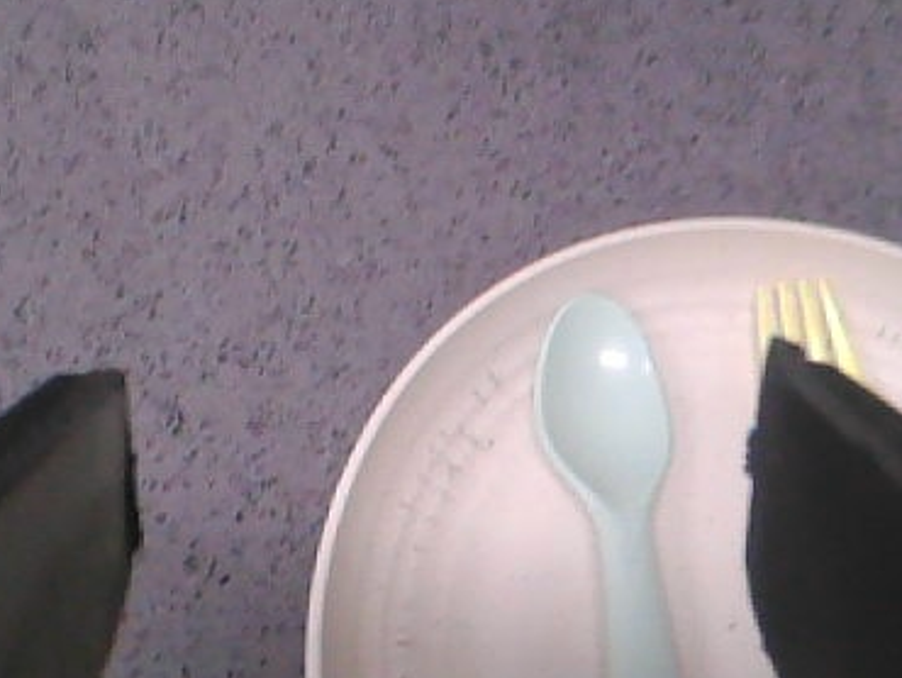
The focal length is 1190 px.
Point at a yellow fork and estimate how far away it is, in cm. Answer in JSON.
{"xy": [810, 320], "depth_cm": 30.4}
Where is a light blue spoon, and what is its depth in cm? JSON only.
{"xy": [620, 464], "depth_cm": 28.6}
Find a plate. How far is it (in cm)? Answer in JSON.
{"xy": [486, 608], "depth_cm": 27.4}
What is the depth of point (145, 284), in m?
0.32
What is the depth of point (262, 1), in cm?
38.1
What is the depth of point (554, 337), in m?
0.30
